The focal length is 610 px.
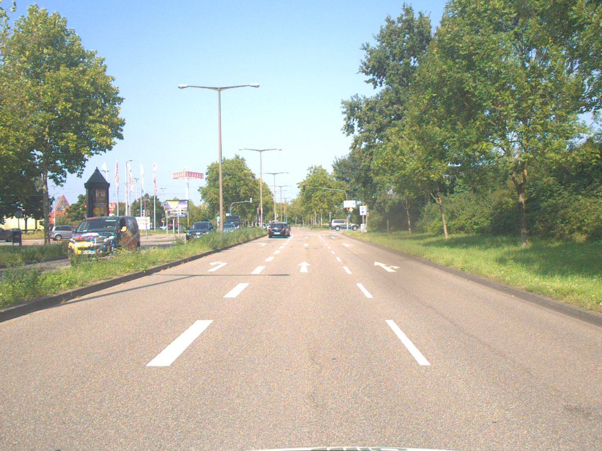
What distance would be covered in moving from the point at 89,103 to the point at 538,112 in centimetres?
2413

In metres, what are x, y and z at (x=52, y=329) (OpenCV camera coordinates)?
(-3.55, 1.43, 8.86)

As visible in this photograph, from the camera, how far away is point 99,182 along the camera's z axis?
4341cm

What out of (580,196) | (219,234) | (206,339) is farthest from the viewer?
(219,234)

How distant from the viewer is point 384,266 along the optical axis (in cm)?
2140

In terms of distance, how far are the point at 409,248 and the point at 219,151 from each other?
16647 mm

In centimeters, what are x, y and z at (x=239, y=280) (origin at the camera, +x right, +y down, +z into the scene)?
(-164, 140, 1628)

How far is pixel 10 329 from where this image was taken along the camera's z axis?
877 cm

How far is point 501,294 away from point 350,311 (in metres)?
4.01

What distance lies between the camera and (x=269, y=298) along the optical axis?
1234 centimetres

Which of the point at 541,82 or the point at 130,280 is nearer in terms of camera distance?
the point at 130,280

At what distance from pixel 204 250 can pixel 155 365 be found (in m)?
22.2

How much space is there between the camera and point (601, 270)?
46.0 feet

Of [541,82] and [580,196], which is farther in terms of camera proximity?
[580,196]

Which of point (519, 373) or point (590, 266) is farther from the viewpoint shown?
point (590, 266)

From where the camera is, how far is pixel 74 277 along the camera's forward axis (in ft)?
43.4

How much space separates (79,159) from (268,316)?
29.1 m

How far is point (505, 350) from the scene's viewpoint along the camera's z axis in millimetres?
7212

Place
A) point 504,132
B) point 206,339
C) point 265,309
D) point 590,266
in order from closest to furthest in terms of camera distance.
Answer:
point 206,339
point 265,309
point 590,266
point 504,132

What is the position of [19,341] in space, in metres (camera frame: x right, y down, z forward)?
(-3.58, 1.41, 7.90)

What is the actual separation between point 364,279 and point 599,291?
6.93m

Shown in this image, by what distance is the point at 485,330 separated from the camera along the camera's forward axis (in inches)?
337

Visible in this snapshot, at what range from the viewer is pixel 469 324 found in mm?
8997
